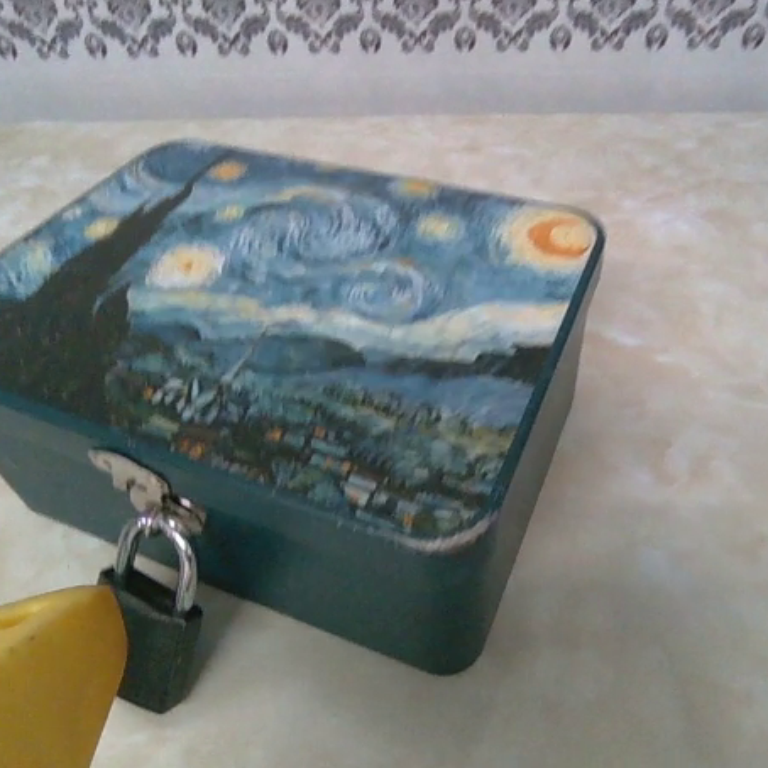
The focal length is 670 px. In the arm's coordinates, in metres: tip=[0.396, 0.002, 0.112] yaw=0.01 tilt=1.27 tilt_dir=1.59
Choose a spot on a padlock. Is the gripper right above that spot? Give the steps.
Padlock: at (161, 616)
Where the gripper would land: below the picture
Gap right in the picture ≈ -0.077 m
Gap up in the picture ≈ 0.038 m
Picture right, in the arm's axes = (cos(yaw), sin(yaw)) = (cos(0.01), sin(0.01)) = (1.000, 0.010)
Picture up, in the arm's axes = (-sin(yaw), cos(yaw)) = (-0.010, 1.000)
Move = gap right × picture right + gap up × picture up = -0.077 × (1.000, 0.010) + 0.038 × (-0.010, 1.000) = (-0.077, 0.037) m
New position = tip + move = (0.396, 0.002) + (-0.077, 0.037) = (0.319, 0.039) m
Length of the move = √((-0.077)² + 0.037²) = 0.085 m
Lined up (within 0.02 m)? 0.085 ≥ 0.02, so no
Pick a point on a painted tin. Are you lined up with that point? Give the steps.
Painted tin: at (334, 349)
Where the gripper would land: below the picture
Gap right in the picture ≈ -0.030 m
Gap up in the picture ≈ 0.084 m
Picture right, in the arm's axes = (cos(yaw), sin(yaw)) = (cos(0.01), sin(0.01)) = (1.000, 0.010)
Picture up, in the arm's axes = (-sin(yaw), cos(yaw)) = (-0.010, 1.000)
Move = gap right × picture right + gap up × picture up = -0.030 × (1.000, 0.010) + 0.084 × (-0.010, 1.000) = (-0.031, 0.084) m
New position = tip + move = (0.396, 0.002) + (-0.031, 0.084) = (0.365, 0.086) m
Length of the move = √((-0.031)² + 0.084²) = 0.090 m
Lined up (within 0.02 m)? 0.090 ≥ 0.02, so no
